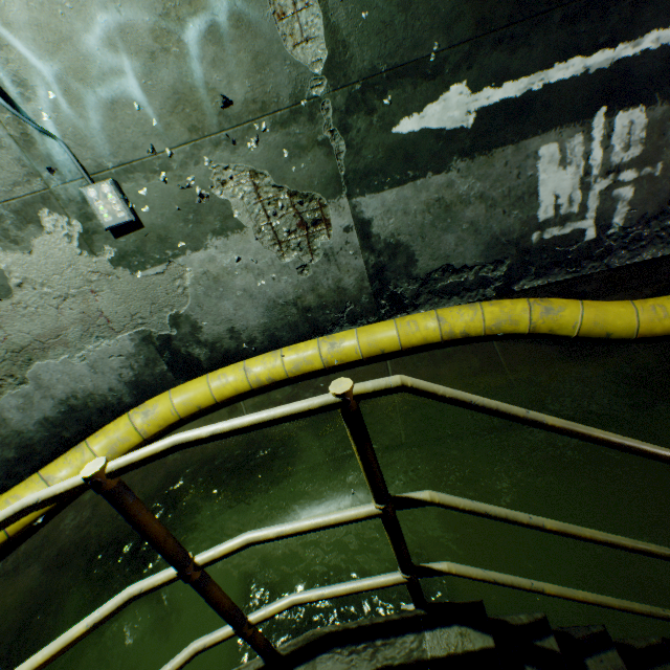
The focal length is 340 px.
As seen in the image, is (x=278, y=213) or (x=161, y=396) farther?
(x=161, y=396)

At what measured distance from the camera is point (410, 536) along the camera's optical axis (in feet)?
8.84

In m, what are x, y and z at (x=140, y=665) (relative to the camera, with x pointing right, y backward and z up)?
(-1.43, -2.47, -2.44)

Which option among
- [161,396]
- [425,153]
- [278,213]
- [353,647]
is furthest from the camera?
[161,396]

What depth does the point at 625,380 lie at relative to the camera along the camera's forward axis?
320 centimetres

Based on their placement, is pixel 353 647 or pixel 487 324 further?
pixel 487 324

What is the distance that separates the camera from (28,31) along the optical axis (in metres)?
2.38

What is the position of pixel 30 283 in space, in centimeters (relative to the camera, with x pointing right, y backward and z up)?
(-300, -330, 51)

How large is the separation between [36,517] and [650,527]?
5232 millimetres

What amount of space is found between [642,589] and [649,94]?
4.01 metres

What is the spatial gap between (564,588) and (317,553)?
1.94m

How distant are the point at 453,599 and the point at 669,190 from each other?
439 cm

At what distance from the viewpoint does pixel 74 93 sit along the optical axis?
8.98ft

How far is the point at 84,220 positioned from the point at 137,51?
158 cm

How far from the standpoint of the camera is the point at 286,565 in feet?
9.13

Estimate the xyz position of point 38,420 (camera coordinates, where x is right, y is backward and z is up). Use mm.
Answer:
(-3187, -3598, -916)

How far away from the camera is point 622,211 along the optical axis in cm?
358

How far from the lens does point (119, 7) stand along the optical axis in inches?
95.4

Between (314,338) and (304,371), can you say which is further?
(314,338)

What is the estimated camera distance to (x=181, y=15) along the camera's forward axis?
255 cm

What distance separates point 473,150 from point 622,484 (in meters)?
3.19

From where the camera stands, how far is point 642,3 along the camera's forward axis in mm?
2723

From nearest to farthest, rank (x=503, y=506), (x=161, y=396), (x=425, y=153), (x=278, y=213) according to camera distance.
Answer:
(x=503, y=506), (x=425, y=153), (x=278, y=213), (x=161, y=396)
